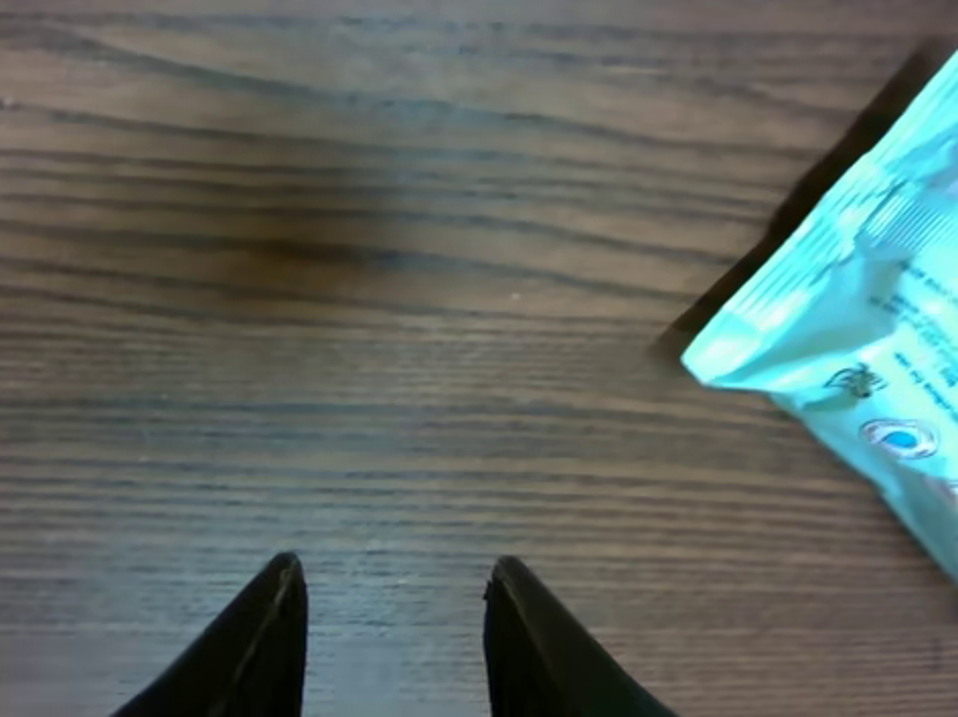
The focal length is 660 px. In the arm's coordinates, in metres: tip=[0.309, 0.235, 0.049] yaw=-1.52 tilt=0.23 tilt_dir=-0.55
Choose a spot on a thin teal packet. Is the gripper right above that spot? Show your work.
Thin teal packet: at (882, 327)
Spot straight below the gripper: (361, 445)
Offset right in the picture ≈ 0.106 m
Offset up in the picture ≈ 0.030 m
Picture right, in the arm's axes = (cos(yaw), sin(yaw)) = (cos(-1.52), sin(-1.52)) = (0.051, -0.999)
Picture up, in the arm's axes = (-sin(yaw), cos(yaw)) = (0.999, 0.051)
Move = offset right × picture right + offset up × picture up = 0.106 × (0.051, -0.999) + 0.030 × (0.999, 0.051) = (0.035, -0.104) m
Target = tip + move = (0.309, 0.235) + (0.035, -0.104) = (0.344, 0.131) m
Distance to move = √(0.035² + (-0.104)²) = 0.110 m
Lined up (within 0.02 m)? 0.110 ≥ 0.02, so no
